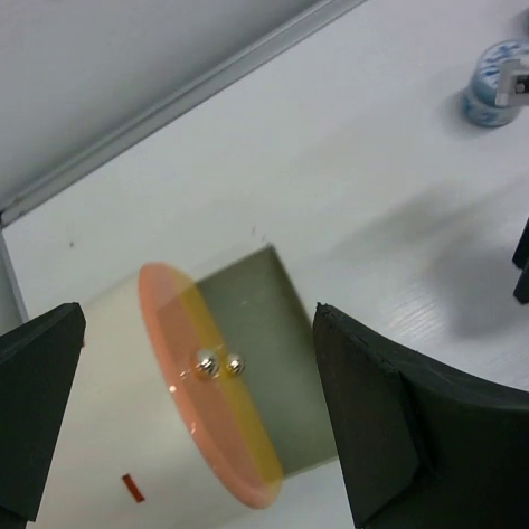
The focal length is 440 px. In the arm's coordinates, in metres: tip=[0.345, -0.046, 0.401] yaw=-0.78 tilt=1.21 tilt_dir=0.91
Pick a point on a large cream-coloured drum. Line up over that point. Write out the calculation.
Large cream-coloured drum: at (166, 447)
Where the gripper would land: (302, 374)
Error right in the image ≈ -0.073 m
Error up in the image ≈ -0.054 m
Image right, in the arm's axes = (cos(yaw), sin(yaw)) = (cos(-0.78), sin(-0.78)) = (0.711, -0.703)
Image up, in the arm's axes = (-sin(yaw), cos(yaw)) = (0.703, 0.711)
Move = error right × image right + error up × image up = -0.073 × (0.711, -0.703) + (-0.054) × (0.703, 0.711) = (-0.090, 0.013) m
New position = tip + move = (0.345, -0.046) + (-0.090, 0.013) = (0.255, -0.033) m
Distance to move = √((-0.090)² + 0.013²) = 0.091 m
Lined up before the move (within 0.02 m)? 0.091 ≥ 0.02, so no
